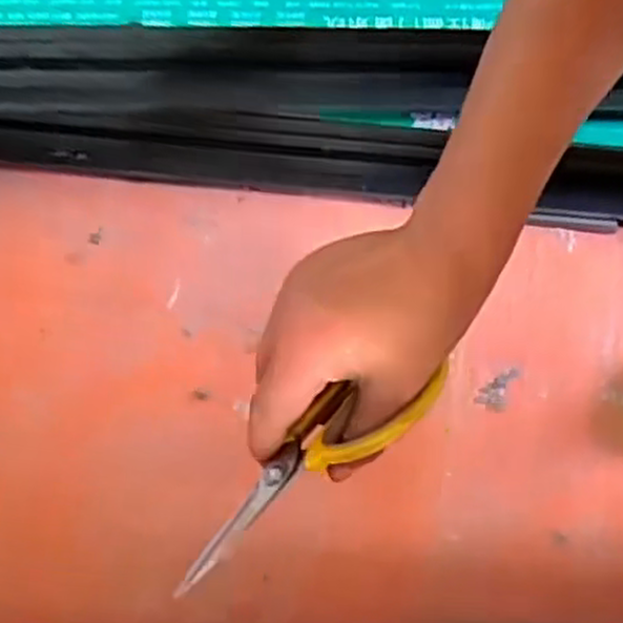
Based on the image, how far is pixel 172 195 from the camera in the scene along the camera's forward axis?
62.8 cm

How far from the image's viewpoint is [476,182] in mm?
334

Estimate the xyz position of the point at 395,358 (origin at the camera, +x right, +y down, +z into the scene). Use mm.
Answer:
(37, 21, 348)

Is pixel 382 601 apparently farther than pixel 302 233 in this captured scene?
No

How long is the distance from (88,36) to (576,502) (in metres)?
0.44

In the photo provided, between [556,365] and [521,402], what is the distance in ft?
0.13

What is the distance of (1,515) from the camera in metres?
0.52

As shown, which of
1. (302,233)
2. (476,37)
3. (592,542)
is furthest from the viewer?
(302,233)

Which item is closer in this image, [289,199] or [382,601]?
[382,601]

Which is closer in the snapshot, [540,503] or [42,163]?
[540,503]

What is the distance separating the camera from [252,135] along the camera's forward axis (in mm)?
616

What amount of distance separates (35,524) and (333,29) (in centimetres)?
36.8

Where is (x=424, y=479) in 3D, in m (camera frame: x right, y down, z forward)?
(0.075, 0.112, 0.516)

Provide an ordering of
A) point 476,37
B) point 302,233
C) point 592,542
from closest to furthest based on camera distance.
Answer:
point 592,542
point 476,37
point 302,233

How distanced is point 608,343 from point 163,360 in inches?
12.60

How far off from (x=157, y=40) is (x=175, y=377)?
222mm

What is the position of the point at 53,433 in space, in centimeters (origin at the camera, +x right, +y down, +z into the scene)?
(-17.2, 8.3, 54.7)

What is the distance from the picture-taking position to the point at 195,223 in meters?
0.62

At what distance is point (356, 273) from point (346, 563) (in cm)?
23.5

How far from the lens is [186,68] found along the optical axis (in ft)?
1.89

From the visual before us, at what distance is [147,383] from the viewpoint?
0.57m

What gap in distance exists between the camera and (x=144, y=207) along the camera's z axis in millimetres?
628

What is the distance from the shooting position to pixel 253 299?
1.952 feet
